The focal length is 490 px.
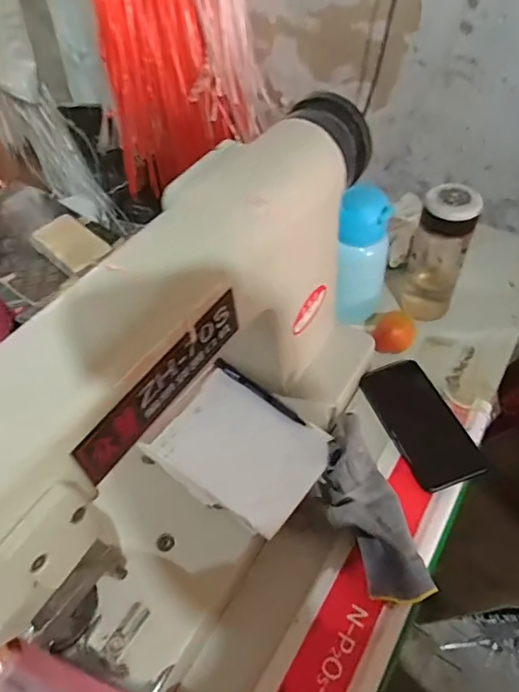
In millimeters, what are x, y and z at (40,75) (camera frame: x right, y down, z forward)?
(-509, -624, 1198)

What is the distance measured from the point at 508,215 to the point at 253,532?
0.761 m

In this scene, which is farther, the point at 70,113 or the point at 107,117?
the point at 70,113

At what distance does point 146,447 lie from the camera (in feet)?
1.683

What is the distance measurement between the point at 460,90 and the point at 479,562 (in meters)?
0.891

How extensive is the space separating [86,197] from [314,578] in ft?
4.055

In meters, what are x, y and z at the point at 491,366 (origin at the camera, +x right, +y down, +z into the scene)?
(0.313, 0.029, 0.660)

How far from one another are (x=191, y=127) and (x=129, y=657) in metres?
0.844

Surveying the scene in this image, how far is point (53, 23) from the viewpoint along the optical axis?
112.4cm

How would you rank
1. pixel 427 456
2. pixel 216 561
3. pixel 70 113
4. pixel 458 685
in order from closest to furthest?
pixel 216 561
pixel 427 456
pixel 458 685
pixel 70 113

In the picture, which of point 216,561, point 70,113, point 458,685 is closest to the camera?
point 216,561

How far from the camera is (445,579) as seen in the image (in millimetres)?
1029

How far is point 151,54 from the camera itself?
85.1cm

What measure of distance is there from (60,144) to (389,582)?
51.86 inches

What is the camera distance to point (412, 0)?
0.767 meters

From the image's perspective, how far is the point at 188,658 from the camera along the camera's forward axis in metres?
0.392

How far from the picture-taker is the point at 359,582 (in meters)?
0.455

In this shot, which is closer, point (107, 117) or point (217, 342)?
point (217, 342)

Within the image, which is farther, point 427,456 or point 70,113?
point 70,113

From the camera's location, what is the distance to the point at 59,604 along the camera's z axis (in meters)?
0.360

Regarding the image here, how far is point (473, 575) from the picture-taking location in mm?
1002

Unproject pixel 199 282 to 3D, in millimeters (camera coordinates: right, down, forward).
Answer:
(-41, -42, 339)

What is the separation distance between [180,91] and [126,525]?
0.742m
